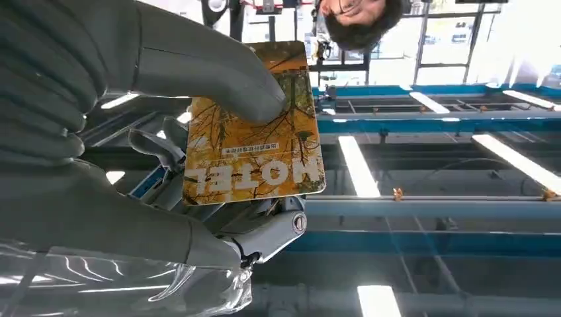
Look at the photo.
<question>So how far away from us is the point at x=328, y=160 in this picture, in m? Just the number.</question>
<answer>3.72</answer>
